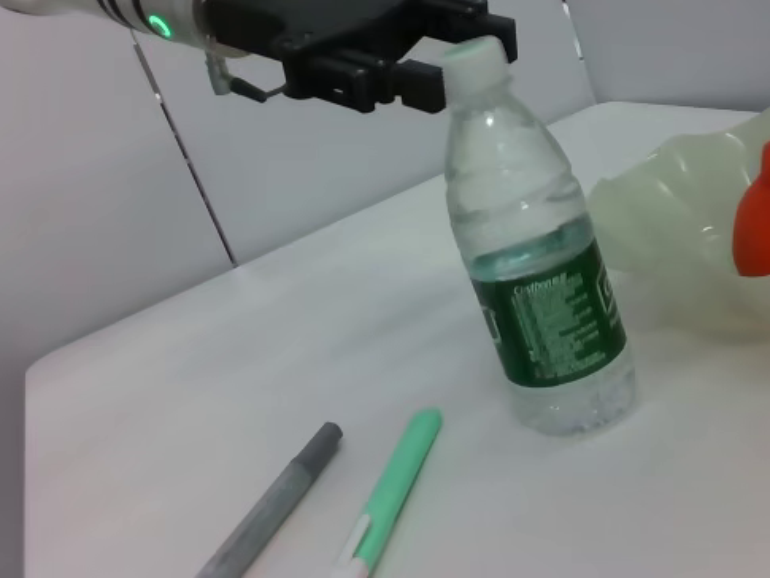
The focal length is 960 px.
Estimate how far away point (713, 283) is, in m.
0.454
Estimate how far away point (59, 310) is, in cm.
81.7
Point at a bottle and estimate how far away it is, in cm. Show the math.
Pixel: (518, 204)
Edges: (462, 45), (590, 429)
Apparent size = sqrt((590 - 462)**2 + (429 - 45)**2) = 405 px
True size ~ 17.7 cm
Depth = focal length * true size / apparent size = 960 * 17.7 / 405 = 42.0 cm
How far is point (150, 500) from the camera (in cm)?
50.3
